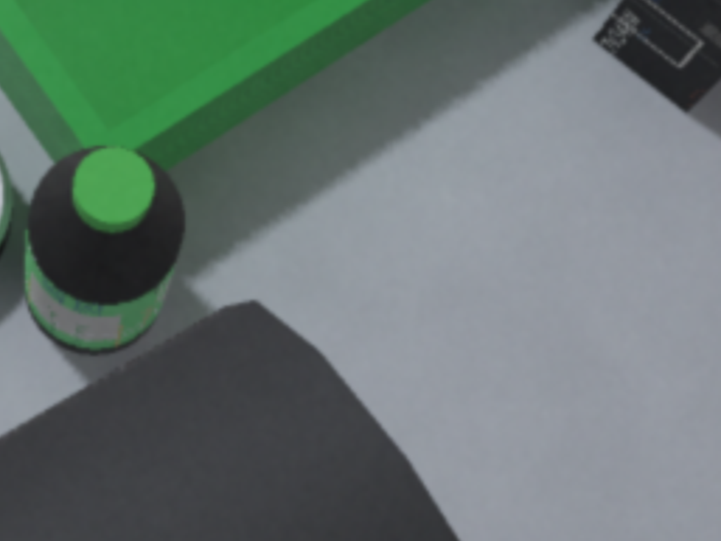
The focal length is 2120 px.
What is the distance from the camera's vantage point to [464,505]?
958 millimetres

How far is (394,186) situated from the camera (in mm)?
990

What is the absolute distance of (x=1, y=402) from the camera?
93.5cm

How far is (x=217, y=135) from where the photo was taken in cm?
97.8

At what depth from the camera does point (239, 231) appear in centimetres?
97.3

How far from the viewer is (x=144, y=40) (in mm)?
985
